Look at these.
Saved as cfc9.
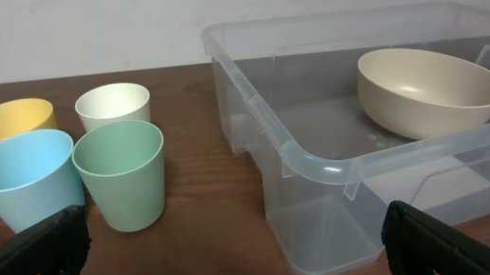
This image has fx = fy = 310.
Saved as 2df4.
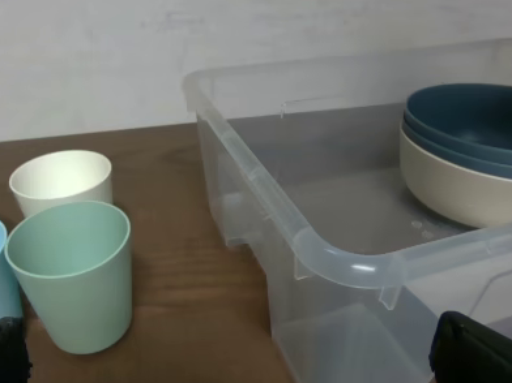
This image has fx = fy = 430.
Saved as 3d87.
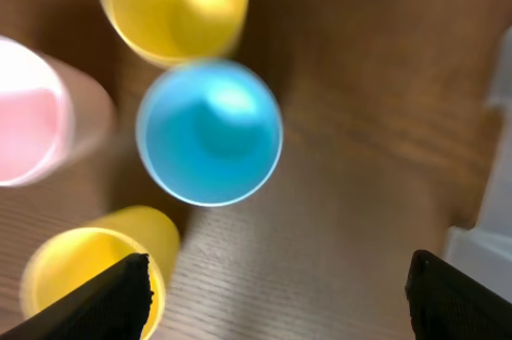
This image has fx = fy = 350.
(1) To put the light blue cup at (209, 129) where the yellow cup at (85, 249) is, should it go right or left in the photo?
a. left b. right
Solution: a
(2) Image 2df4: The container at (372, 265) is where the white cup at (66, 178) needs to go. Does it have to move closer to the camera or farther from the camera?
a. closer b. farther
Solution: a
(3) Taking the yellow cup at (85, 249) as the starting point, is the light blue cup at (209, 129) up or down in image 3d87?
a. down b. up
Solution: b
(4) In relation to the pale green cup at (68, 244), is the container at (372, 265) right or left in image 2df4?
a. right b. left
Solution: a
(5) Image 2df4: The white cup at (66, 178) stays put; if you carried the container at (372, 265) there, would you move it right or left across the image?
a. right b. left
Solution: b
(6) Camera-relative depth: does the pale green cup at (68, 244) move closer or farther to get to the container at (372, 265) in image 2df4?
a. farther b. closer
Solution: b
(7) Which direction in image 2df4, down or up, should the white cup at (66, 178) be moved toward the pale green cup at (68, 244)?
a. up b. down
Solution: b
